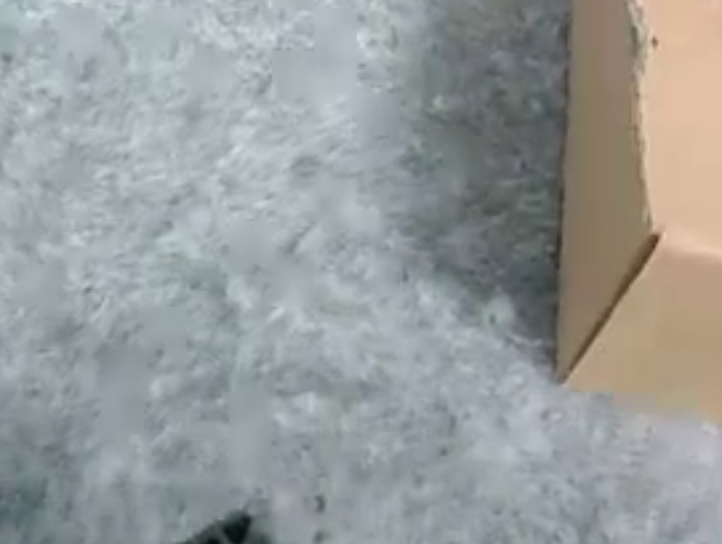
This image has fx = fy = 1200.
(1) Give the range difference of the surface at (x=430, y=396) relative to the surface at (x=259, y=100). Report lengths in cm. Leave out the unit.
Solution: -3.6
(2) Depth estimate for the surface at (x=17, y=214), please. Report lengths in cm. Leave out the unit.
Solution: 22.8
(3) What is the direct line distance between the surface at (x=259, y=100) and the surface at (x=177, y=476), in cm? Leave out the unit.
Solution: 8.8
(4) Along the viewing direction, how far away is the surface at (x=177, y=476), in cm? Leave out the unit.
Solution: 20.2
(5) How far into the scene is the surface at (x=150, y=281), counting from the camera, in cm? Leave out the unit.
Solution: 22.3
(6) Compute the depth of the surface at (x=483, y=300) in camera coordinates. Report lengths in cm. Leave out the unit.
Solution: 23.2
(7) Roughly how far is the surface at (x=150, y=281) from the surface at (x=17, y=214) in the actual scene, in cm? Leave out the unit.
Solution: 2.9
